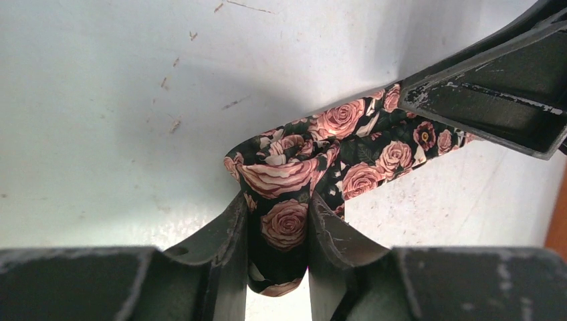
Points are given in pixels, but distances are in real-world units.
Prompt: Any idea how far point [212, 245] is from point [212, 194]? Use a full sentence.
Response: Taking depth into account, point [212, 245] and point [212, 194] are 3.4 inches apart.

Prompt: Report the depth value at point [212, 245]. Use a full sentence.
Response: From where the picture was taken, point [212, 245] is about 3.0 inches away.

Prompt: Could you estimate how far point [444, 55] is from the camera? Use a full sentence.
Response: Point [444, 55] lies at roughly 9.0 inches from the camera.

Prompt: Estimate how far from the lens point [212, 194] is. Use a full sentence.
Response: From where the picture was taken, point [212, 194] is about 6.3 inches away.

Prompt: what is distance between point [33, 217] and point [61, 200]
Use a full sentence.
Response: The straight-line distance between point [33, 217] and point [61, 200] is 0.5 inches.

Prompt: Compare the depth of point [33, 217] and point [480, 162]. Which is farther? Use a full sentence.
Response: In terms of distance to the camera, between point [33, 217] and point [480, 162] the larger belongs to point [480, 162].

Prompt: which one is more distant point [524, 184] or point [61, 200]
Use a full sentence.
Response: Looking at point [524, 184] and point [61, 200], the one further back is point [524, 184].

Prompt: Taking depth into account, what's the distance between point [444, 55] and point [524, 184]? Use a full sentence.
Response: Taking depth into account, point [444, 55] and point [524, 184] are 9.3 inches apart.

